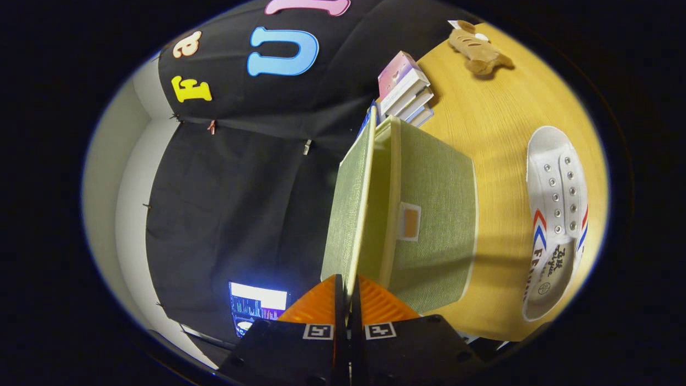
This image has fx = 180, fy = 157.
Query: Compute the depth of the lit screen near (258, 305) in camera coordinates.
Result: Around 736 mm.
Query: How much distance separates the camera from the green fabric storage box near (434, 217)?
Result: I'd say 179 mm.
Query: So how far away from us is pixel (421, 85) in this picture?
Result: The camera is 286 mm from pixel (421, 85).
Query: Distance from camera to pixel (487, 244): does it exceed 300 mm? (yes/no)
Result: No
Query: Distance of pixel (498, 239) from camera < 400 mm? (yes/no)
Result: Yes
